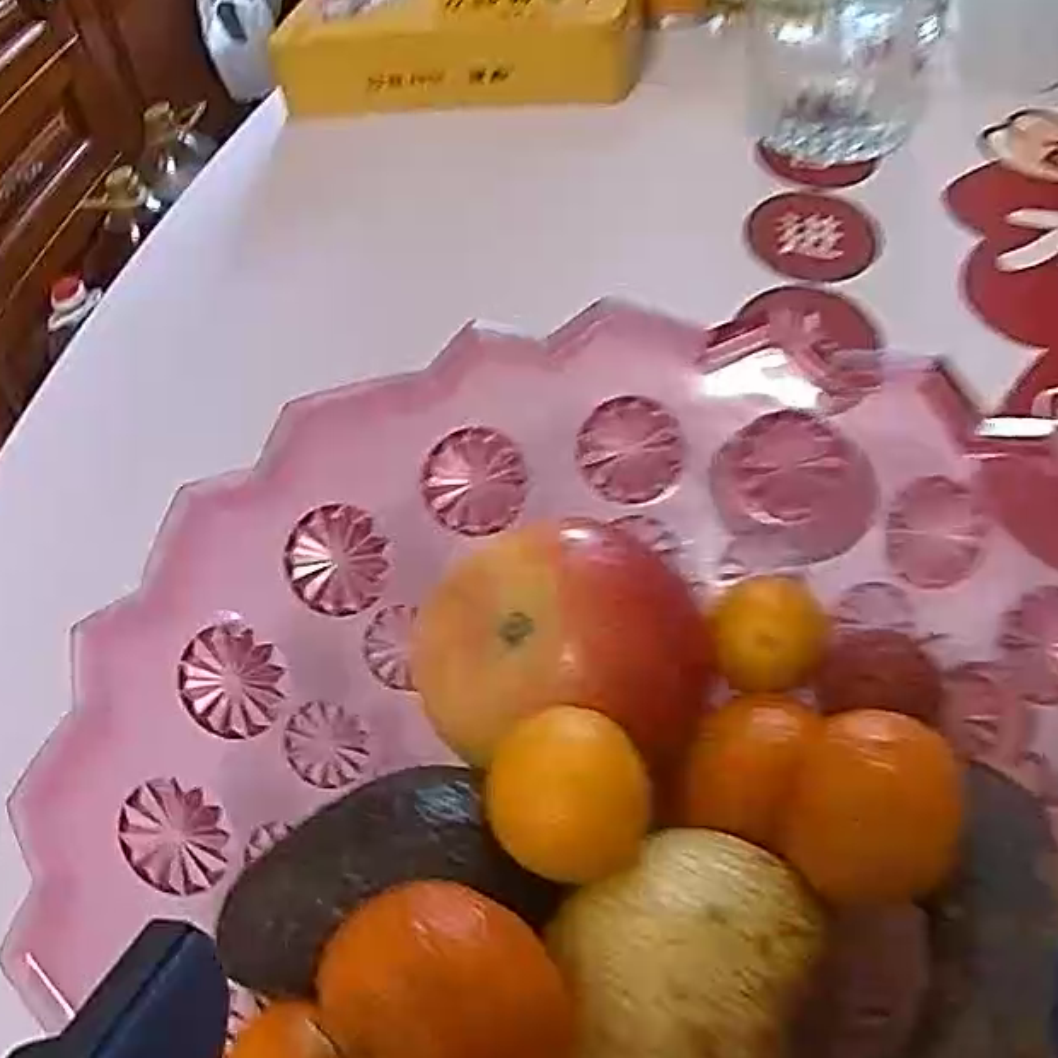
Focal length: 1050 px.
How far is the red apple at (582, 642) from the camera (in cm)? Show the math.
Physical span: about 6.8 cm
Opposite edges: (413, 642), (709, 642)
Apparent span = 709 - 413 = 296 px
Depth = focal length * physical span / apparent span = 1050 * 6.8 / 296 = 24.1 cm
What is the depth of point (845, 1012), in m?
0.199
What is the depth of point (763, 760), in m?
0.233
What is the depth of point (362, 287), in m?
0.398
